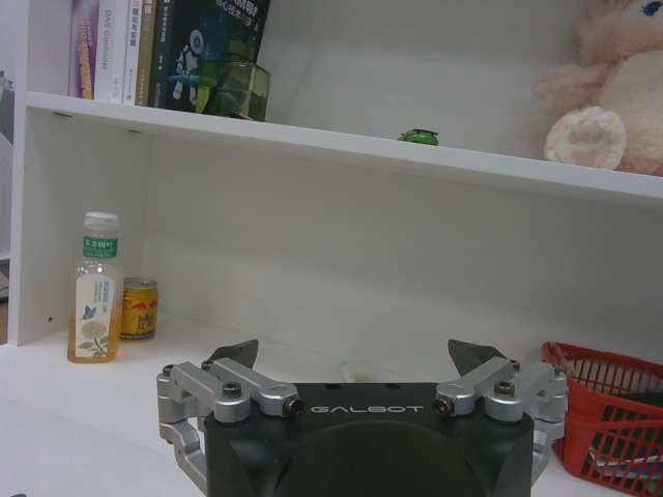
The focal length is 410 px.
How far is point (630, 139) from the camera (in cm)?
43.6
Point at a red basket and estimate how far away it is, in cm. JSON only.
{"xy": [606, 415], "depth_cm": 44.5}
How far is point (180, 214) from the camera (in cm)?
74.7
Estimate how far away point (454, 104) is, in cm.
60.9
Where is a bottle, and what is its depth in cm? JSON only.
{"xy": [94, 291], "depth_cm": 53.4}
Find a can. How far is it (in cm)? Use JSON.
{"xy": [138, 307], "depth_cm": 62.2}
